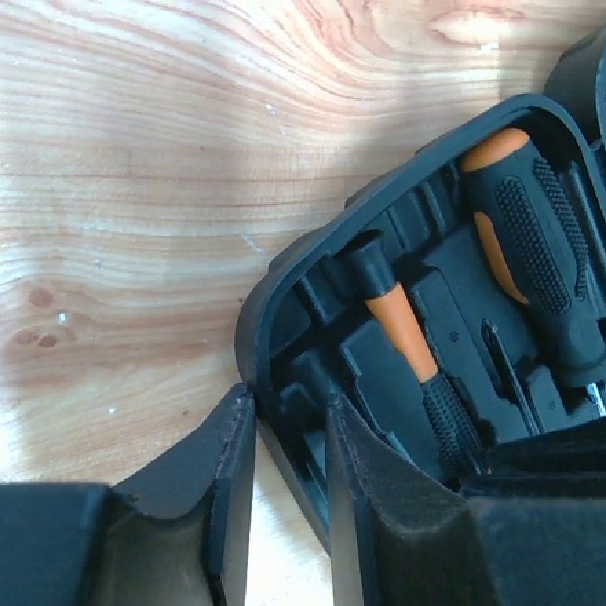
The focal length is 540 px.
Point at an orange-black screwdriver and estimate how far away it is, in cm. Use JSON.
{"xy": [530, 234], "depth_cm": 16.8}
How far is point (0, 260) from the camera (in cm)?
13.2
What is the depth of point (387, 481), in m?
0.084
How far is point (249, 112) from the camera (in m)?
0.158
